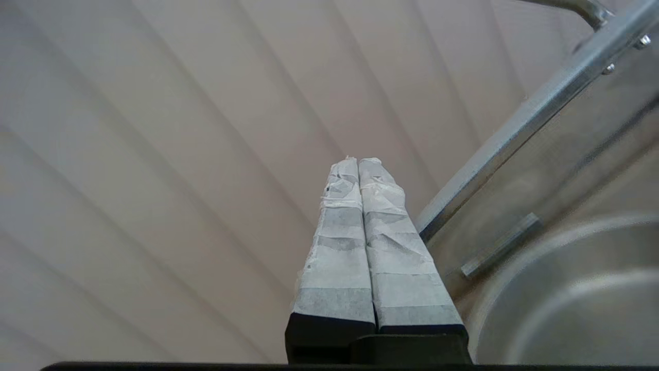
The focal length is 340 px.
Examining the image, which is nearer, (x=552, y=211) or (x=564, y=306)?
(x=564, y=306)

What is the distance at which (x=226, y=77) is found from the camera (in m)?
0.283

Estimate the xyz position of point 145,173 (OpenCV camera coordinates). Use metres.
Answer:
(-0.161, -0.014, 0.291)

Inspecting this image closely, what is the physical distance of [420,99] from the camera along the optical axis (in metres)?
0.343

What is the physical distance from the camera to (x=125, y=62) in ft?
0.848

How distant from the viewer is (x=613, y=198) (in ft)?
1.398

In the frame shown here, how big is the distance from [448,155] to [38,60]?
377mm

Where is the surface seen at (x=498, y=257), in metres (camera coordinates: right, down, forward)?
(0.192, 0.077, 0.379)

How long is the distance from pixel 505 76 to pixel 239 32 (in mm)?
279

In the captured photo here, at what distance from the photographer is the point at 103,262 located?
1.011ft

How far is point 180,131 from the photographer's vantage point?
0.287 meters

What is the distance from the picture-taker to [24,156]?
261 mm

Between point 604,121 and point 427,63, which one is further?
point 604,121

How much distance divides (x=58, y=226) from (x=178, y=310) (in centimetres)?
13.8

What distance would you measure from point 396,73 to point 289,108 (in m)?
0.111

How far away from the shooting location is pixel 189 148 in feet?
0.966

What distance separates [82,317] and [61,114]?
0.196m

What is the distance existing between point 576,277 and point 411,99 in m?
0.260

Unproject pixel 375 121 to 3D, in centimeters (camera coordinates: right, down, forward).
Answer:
(4.6, -6.9, 33.8)

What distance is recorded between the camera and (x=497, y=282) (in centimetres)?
34.0
